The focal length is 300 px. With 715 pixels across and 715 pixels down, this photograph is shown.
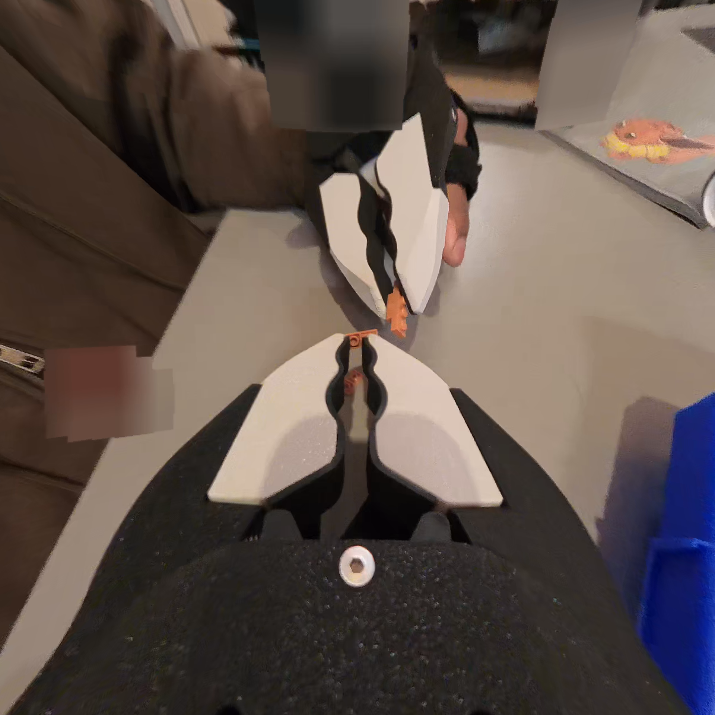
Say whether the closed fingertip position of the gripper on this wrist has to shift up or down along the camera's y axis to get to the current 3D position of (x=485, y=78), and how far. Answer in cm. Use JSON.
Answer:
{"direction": "up", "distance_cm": 37.2}

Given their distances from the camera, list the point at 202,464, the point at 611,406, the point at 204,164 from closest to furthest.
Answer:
the point at 202,464 < the point at 611,406 < the point at 204,164

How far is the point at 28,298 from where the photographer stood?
0.676ft

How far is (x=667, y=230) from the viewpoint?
0.775 feet

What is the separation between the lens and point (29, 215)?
0.215 metres

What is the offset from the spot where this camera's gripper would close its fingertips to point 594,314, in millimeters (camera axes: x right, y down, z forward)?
(162, -21, 60)

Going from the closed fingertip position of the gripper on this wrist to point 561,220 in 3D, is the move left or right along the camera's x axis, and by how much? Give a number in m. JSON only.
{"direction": "right", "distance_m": 0.175}

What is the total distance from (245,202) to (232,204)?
18 mm

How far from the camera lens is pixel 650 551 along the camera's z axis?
116 millimetres

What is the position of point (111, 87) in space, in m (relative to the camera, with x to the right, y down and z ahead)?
(-0.225, -0.246, 0.273)

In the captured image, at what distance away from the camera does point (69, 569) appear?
160mm

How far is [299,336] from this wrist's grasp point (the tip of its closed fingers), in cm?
9.0

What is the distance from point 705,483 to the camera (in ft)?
0.358

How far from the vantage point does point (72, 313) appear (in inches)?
8.83

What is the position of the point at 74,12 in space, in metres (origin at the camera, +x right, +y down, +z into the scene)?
(-0.242, -0.295, 0.257)

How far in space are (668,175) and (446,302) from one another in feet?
0.780

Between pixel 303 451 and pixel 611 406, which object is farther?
pixel 611 406

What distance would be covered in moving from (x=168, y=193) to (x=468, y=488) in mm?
415

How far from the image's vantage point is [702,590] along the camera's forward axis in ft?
0.306

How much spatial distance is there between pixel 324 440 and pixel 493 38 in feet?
2.119

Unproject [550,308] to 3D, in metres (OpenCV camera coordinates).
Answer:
(0.136, -0.035, 0.212)

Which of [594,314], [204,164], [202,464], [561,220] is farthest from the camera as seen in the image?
[204,164]

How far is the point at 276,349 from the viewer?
22.0 cm

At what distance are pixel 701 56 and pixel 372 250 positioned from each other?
1.895 ft

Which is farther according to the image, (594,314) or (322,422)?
(594,314)

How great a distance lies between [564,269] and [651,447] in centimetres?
13.3

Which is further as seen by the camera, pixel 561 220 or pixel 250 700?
pixel 561 220
